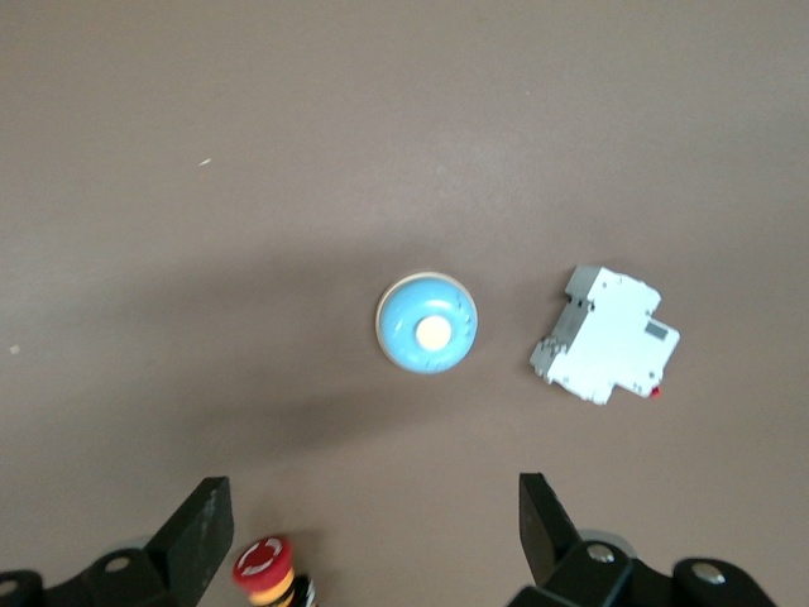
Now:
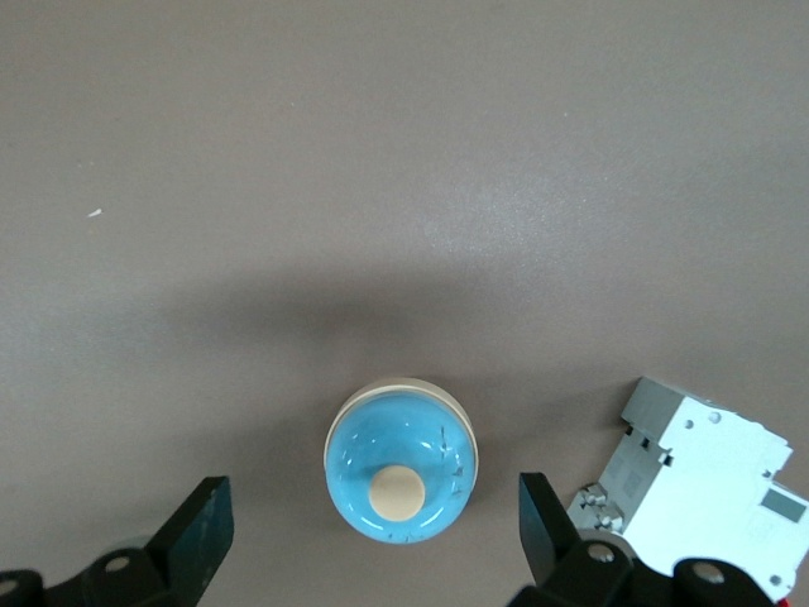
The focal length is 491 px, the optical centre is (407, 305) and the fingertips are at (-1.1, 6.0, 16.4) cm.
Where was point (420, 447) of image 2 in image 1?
[444, 305]
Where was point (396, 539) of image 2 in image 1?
[431, 366]
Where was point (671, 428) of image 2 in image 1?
[594, 288]
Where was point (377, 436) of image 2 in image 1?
[414, 304]
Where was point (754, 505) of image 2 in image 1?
[640, 331]
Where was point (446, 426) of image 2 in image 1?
[458, 294]
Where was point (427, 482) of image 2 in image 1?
[451, 325]
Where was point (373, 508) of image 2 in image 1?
[418, 346]
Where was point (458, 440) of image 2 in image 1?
[466, 303]
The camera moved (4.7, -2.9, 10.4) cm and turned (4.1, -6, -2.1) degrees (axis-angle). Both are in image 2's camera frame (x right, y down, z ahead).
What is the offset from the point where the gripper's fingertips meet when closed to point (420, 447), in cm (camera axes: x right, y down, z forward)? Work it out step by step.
Same point in image 1: (444, 305)
Lens distortion: small
With the camera's turn undone = (444, 305) rotated by (-4.1, 6, 2.1) degrees = (496, 343)
Shift in y = 343 − 447 = -104 px
Pixels from centre = 343 − 305 = 38 px
Depth = (focal length × move down − pixels from centre × move ahead) / shift = (491 × (-2.9) − 38 × 10.4) / (-104) = (-1423.9 − 395.2) / (-104) = -1819.1 / (-104) = 17.5 cm
Right of the camera = (x − centre x) × depth / focal length = (420 − 407) × 17.5 / 491 = 0.5 cm
Down from the camera = (y − centre y) × depth / focal length = (447 − 305) × 17.5 / 491 = 5.1 cm
From the fingertips = (right, down, depth) − fingertips = (0.5, 5.1, 17.5) − (-1.1, 6.0, 16.4) = (1.6, -0.9, 1.1) cm
Between the fingers? maybe
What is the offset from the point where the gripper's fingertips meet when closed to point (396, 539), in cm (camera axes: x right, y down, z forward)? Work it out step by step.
Same point in image 1: (431, 366)
Lens distortion: small
With the camera's turn undone = (431, 366) rotated by (-4.1, 6, 2.1) degrees = (481, 405)
Shift in y = 405 − 539 = -134 px
Pixels from centre = 405 − 305 = 100 px
Depth = (focal length × move down − pixels from centre × move ahead) / shift = (491 × (-2.9) − 100 × 10.4) / (-134) = (-1423.9 − 1040) / (-134) = -2463.9 / (-134) = 18.4 cm
Right of the camera = (x − centre x) × depth / focal length = (396 − 407) × 18.4 / 491 = -0.4 cm
Down from the camera = (y − centre y) × depth / focal length = (539 − 305) × 18.4 / 491 = 8.8 cm
From the fingertips = (right, down, depth) − fingertips = (-0.4, 8.8, 18.4) − (-1.1, 6.0, 16.4) = (0.7, 2.8, 2.0) cm
Between the fingers? no
